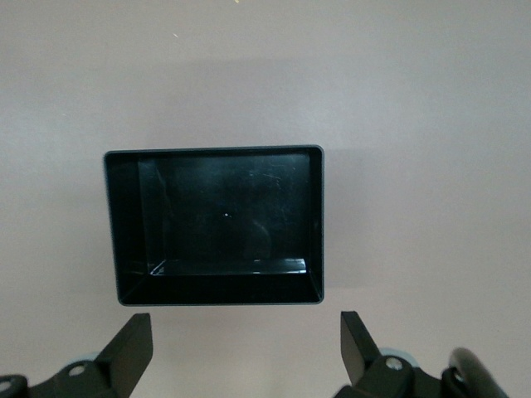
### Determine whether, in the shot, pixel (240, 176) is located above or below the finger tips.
Above

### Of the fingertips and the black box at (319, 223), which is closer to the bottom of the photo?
The fingertips

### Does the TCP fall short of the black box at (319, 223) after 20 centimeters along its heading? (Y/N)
Y

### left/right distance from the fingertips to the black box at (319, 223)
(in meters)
Right by 0.093 meters

